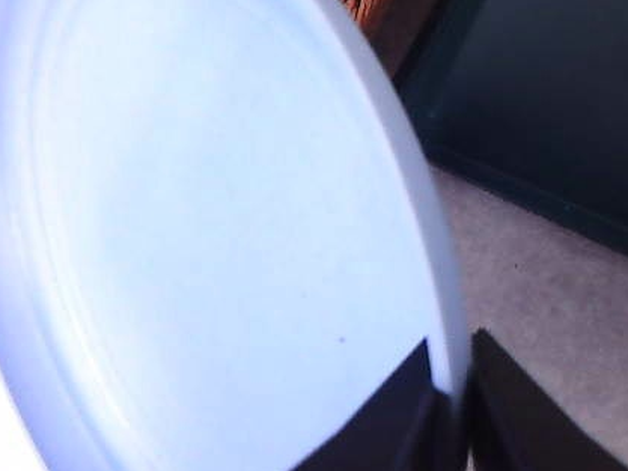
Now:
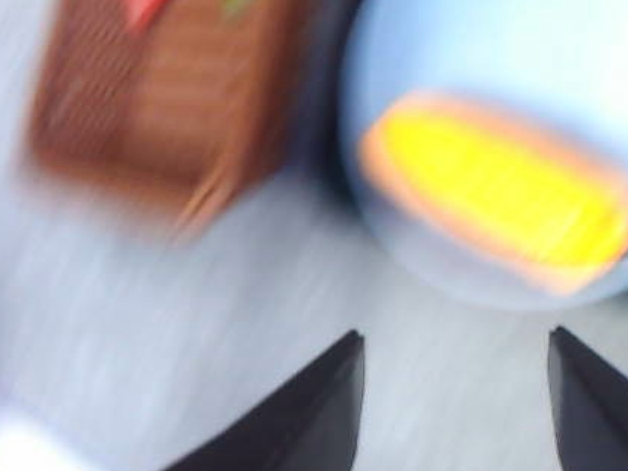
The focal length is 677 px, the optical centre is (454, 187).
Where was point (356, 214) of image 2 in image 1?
hidden
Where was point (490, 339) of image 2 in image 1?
[517, 293]
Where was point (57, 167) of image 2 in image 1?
hidden
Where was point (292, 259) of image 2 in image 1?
hidden
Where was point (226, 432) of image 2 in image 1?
on the gripper
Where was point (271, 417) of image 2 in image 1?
on the gripper
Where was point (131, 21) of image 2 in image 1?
out of view
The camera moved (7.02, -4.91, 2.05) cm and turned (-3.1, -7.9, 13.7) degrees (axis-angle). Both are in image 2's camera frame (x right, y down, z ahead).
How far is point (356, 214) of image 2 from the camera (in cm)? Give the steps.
Match in image 1: hidden, so can't triangulate
Depth by eye ≈ 36.0 cm
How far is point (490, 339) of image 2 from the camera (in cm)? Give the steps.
Match in image 1: (517, 293)
Lens distortion: small
Without the rotation = (517, 293) rotated by (3.1, 7.9, -13.7) degrees = (631, 229)
Disparity in x = 631 - 490 = 141 px
Pixels from centre = 631 - 454 = 177 px
Depth = (focal length × move right - pixels from centre × move ahead) / disparity = (677 × 7.02 - 177 × 2.05) / 141 = (4752.54 - 362.85) / 141 = 4389.69 / 141 = 31.1 cm
